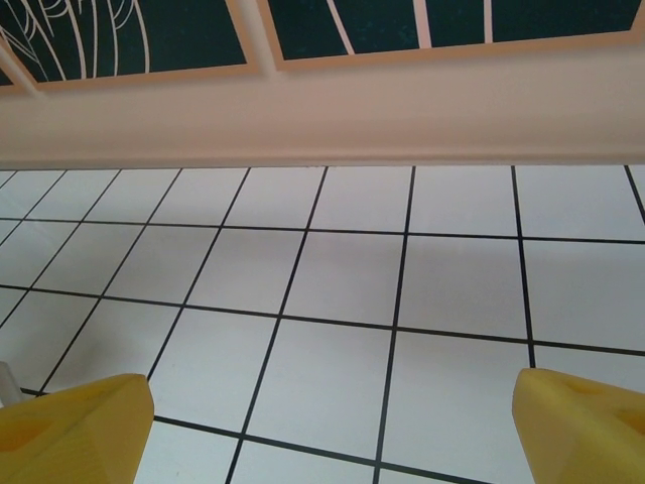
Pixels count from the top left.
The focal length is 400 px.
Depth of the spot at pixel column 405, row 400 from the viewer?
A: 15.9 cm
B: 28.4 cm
B
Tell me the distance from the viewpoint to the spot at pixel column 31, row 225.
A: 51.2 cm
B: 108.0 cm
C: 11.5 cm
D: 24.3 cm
A
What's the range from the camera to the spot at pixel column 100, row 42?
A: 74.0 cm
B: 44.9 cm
B
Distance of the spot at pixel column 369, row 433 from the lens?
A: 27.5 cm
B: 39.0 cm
A
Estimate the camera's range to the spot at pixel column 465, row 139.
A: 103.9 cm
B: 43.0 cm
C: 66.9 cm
B
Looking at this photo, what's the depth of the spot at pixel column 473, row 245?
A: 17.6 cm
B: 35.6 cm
B
